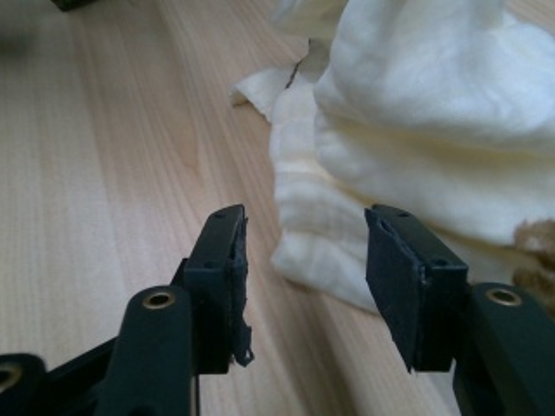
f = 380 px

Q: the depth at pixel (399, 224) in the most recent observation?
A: roughly 8.4 centimeters
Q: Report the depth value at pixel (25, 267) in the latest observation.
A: roughly 14.5 centimeters
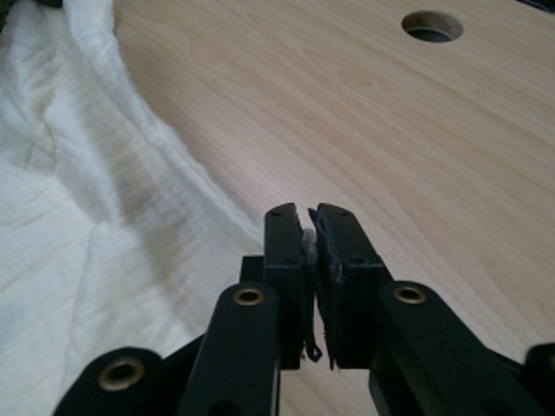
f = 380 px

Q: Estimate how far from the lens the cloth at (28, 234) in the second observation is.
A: roughly 20.7 centimeters
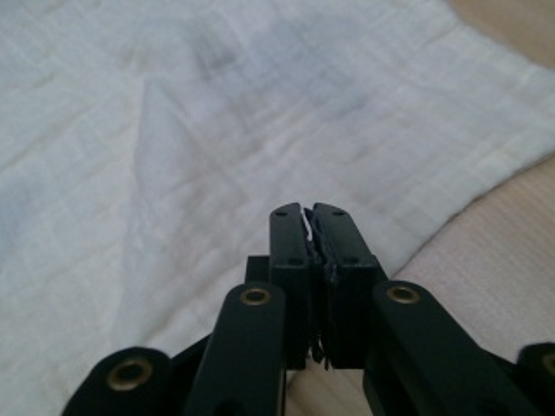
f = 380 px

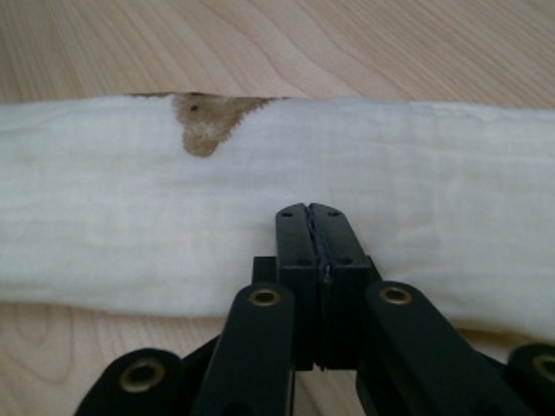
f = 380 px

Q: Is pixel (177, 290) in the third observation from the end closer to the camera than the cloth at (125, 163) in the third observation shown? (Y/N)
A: N
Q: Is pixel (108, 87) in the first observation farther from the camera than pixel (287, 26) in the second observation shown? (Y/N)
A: N
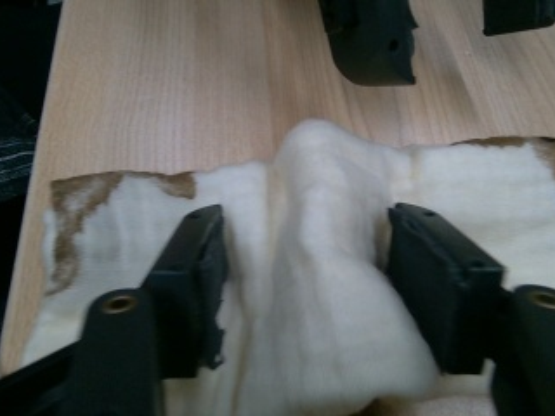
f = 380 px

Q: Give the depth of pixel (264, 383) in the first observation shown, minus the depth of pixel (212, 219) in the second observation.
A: -9.4 centimeters
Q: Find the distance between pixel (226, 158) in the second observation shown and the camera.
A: roughly 23.6 centimeters
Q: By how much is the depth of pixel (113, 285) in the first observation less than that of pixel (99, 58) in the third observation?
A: 3.4 centimeters
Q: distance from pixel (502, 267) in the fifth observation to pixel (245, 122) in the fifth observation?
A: roughly 9.2 centimeters
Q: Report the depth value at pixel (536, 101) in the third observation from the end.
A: roughly 14.6 centimeters
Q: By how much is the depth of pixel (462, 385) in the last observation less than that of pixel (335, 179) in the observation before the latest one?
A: 2.3 centimeters
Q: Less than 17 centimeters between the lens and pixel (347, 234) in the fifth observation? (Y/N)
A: Y
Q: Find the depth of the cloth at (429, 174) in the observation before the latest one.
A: roughly 9.9 centimeters
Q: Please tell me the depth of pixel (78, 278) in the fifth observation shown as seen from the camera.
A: roughly 9.1 centimeters
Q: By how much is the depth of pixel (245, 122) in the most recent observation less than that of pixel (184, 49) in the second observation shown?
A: 17.5 centimeters
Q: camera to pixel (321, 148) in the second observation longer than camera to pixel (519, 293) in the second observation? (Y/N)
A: Y
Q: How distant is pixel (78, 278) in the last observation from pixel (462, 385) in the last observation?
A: roughly 9.0 centimeters
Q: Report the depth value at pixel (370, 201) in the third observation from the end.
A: roughly 13.3 centimeters
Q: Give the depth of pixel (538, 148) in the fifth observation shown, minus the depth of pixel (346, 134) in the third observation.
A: -4.3 centimeters
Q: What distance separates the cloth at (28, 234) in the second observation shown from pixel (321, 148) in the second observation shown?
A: roughly 17.7 centimeters
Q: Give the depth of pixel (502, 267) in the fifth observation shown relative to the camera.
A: roughly 6.6 centimeters
